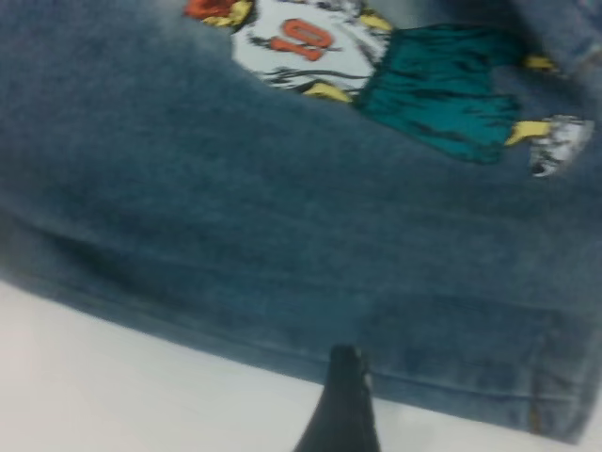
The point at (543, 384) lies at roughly 21 cm from the camera.
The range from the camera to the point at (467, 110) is 22 cm.
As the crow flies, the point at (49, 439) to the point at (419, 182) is 17 cm.
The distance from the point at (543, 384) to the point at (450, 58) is 13 cm.
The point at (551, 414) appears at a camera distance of 21 cm.
